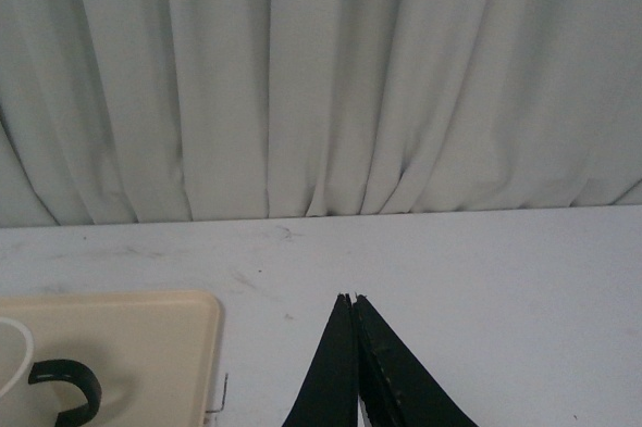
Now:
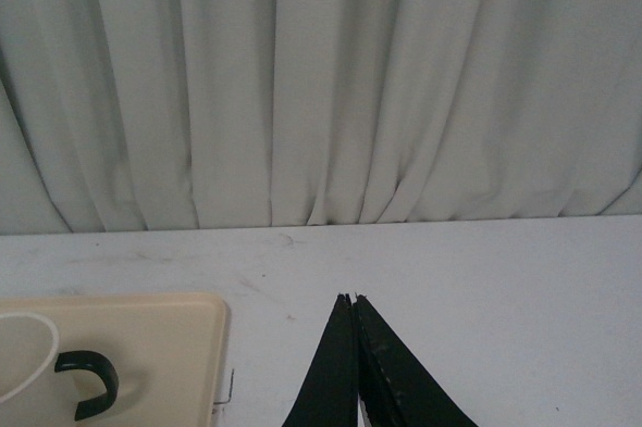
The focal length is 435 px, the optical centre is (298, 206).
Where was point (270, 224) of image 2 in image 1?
[267, 215]
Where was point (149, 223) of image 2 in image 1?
[139, 215]
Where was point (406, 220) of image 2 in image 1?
[410, 210]
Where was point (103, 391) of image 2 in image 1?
[84, 402]
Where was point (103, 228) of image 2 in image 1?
[91, 221]
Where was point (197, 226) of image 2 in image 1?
[190, 218]
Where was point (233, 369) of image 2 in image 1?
[226, 374]
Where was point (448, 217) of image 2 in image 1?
[455, 208]
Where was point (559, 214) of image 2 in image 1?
[571, 204]
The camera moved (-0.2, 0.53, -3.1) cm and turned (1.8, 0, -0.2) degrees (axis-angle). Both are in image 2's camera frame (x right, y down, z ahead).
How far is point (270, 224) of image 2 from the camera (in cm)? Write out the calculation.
In image 1: (267, 215)
Lens distortion: small
Corrected for the turn = (267, 215) rotated by (-1.8, 0, 0.2) degrees = (267, 229)
Parallax in y = 229 − 224 = 5 px, too small to triangulate
Estimated depth ≈ 60.7 cm
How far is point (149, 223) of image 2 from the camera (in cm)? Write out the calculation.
In image 1: (139, 215)
Lens distortion: small
Corrected for the turn = (139, 215) rotated by (-1.8, 0, 0.2) degrees = (139, 228)
Parallax in x = 139 − 149 = -10 px
Pixels from centre = 139 − 298 = -159 px
Depth = (focal length × move right − pixels from centre × move ahead) / parallax = (435 × (-0.2) − (-159) × (-3.1)) / (-10) = (-87 − 492.9) / (-10) = -579.9 / (-10) = 58.0 cm
